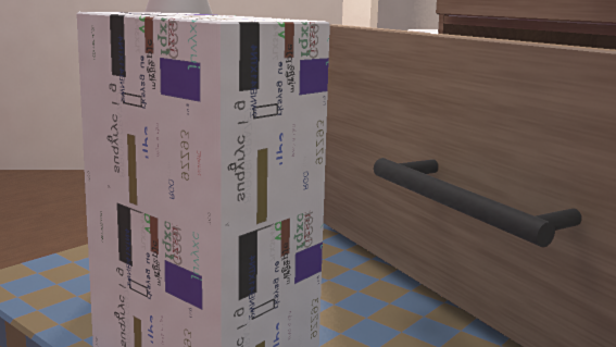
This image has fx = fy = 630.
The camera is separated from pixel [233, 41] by 225 mm.
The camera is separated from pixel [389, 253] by 409 mm.
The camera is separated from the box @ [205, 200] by 242 mm.
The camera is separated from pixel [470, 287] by 343 mm.
